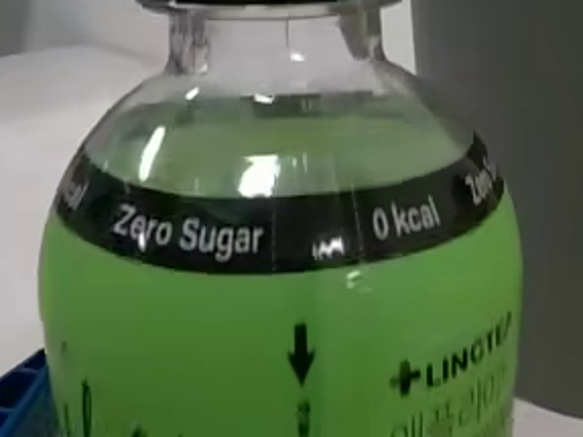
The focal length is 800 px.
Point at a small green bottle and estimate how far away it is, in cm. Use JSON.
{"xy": [279, 332], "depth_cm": 7.8}
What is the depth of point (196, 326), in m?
0.079
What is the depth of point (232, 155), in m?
0.084
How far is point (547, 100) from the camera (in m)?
0.257
